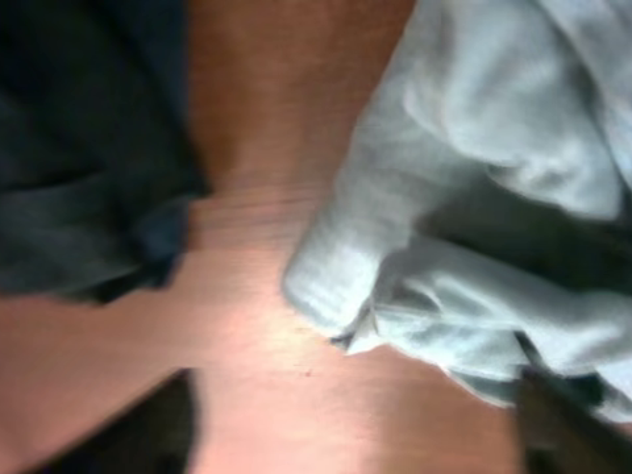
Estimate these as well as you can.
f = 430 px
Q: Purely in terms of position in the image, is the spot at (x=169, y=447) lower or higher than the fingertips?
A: lower
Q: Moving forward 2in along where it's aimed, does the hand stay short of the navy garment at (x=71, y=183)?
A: yes
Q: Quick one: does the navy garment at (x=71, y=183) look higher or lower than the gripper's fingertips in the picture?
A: higher
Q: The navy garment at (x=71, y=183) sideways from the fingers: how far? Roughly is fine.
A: 0.12m to the left
